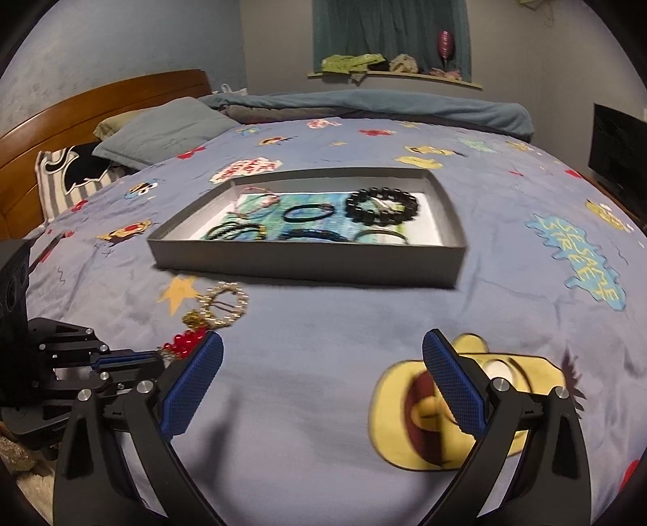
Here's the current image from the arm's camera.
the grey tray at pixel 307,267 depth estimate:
180 millimetres.
